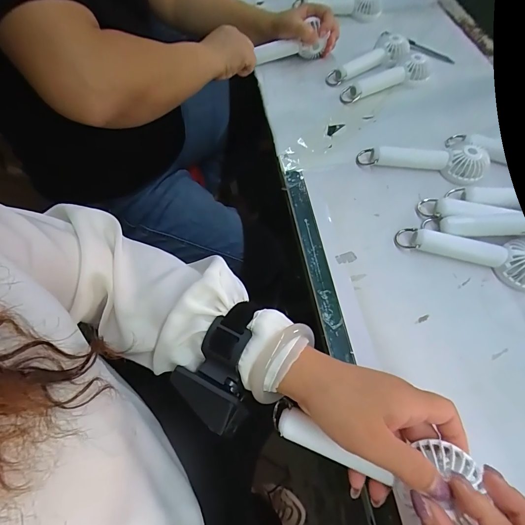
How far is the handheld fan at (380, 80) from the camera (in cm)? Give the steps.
Edge pixels: (340, 93), (428, 65)
Real size ≈ 14.5 cm
Size in the image = √((428 - 340)² + (93 - 65)²) = 92 px
Focal length ≈ 330 px
Depth = focal length · real size / size in the image = 330 · 14.5 / 92 = 52.0 cm
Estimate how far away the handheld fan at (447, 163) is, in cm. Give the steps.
Edge pixels: (356, 163), (490, 163)
Real size ≈ 17.6 cm
Size in the image = 490 - 356 = 134 px
Depth = focal length · real size / size in the image = 330 · 17.6 / 134 = 43.3 cm
